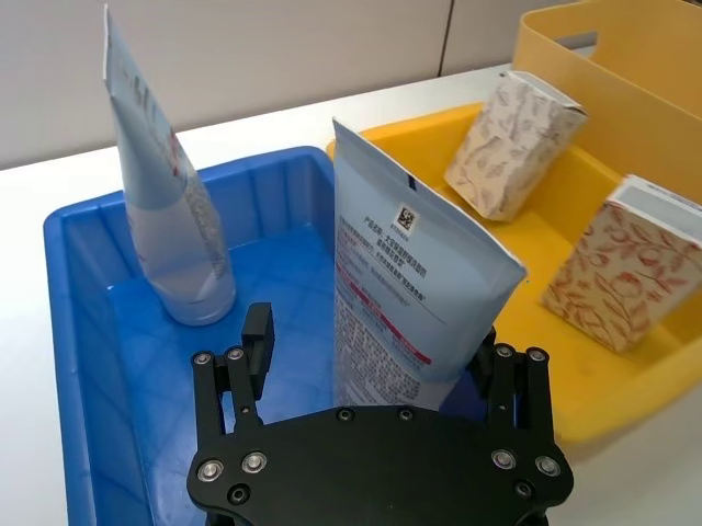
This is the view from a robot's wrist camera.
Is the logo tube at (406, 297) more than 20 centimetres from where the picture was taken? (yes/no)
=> no
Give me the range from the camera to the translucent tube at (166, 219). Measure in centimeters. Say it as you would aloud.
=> twenty centimetres
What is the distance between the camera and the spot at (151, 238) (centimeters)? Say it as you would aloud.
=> twenty-one centimetres
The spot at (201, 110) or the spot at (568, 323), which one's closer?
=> the spot at (568, 323)
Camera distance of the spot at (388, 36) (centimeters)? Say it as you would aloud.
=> forty-four centimetres
